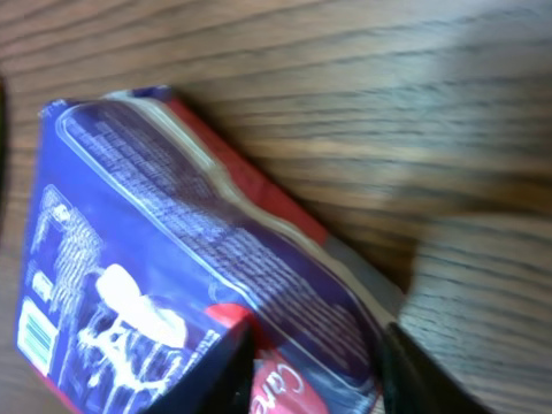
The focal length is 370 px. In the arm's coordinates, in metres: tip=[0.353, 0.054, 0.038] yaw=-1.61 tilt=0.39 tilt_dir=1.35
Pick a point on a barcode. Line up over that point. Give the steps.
Barcode: at (36, 329)
Spot straight below the gripper: (314, 341)
Error right in the picture ≈ -0.102 m
Error up in the picture ≈ -0.022 m, after correcting for the viewing angle (in raw pixels, the point is above the landing spot)
Picture right, in the arm's axes = (cos(yaw), sin(yaw)) = (cos(-1.61), sin(-1.61)) = (-0.039, -0.999)
Picture up, in the arm's axes = (-sin(yaw), cos(yaw)) = (0.999, -0.039)
Move = error right × picture right + error up × picture up = -0.102 × (-0.039, -0.999) + (-0.022) × (0.999, -0.039) = (-0.018, 0.103) m
New position = tip + move = (0.353, 0.054) + (-0.018, 0.103) = (0.335, 0.157) m
Length of the move = √((-0.018)² + 0.103²) = 0.105 m
Lined up to begin with (within 0.02 m)? 0.105 ≥ 0.02, so no
